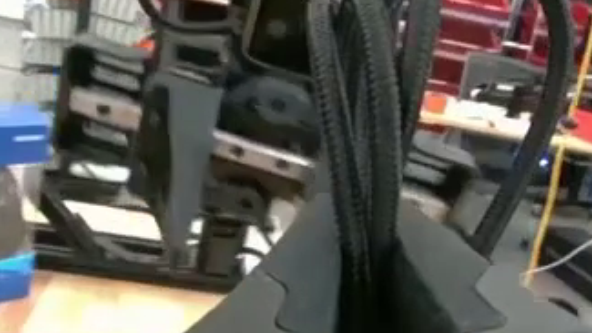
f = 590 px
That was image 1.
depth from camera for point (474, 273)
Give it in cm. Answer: The camera is 7.3 centimetres from point (474, 273).
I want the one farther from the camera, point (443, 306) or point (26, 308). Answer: The more distant is point (26, 308).
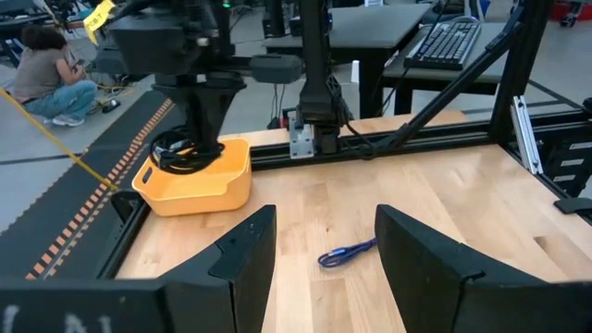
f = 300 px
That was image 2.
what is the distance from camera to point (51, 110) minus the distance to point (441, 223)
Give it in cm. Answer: 254.5 centimetres farther.
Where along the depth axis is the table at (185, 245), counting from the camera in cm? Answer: 49.8 centimetres from the camera.
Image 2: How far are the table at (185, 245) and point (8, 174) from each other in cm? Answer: About 300.0 centimetres.
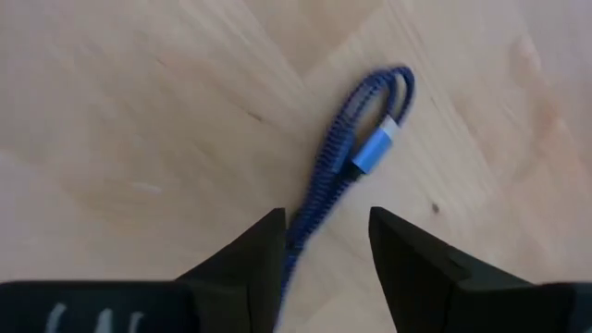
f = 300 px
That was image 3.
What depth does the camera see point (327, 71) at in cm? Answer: Somewhere near 11.6 centimetres.
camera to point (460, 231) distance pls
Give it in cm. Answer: The camera is 15.4 centimetres from point (460, 231).
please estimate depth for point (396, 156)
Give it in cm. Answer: 13.3 centimetres.
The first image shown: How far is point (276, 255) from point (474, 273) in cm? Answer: Roughly 2.5 centimetres.
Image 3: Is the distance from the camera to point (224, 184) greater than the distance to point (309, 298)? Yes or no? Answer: No
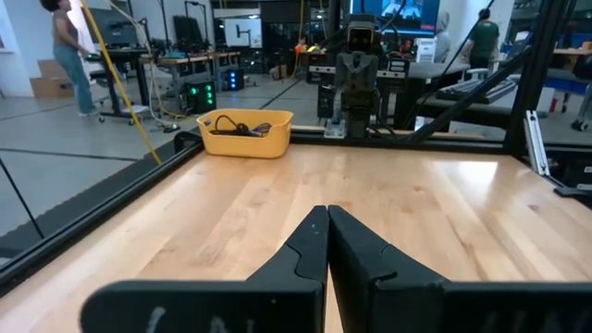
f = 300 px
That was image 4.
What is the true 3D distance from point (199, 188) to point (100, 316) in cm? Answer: Straight line: 51.7 centimetres.
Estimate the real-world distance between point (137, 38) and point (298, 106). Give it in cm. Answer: Roughly 255.2 centimetres.
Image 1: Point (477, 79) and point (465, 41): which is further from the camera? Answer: That's point (465, 41).
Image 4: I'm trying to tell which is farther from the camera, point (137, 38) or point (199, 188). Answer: That would be point (137, 38).
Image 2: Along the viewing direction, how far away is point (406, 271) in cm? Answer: Estimated at 8.1 centimetres.
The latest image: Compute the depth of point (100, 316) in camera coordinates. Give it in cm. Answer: Somewhere near 3.6 centimetres.
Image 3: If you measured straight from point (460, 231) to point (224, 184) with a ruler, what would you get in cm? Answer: Straight line: 12.3 centimetres.
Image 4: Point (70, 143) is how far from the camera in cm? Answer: It's 339.9 centimetres away.
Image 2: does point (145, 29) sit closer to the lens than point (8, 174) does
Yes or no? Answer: Yes
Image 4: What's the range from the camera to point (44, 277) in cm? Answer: I'd estimate 32.4 centimetres.
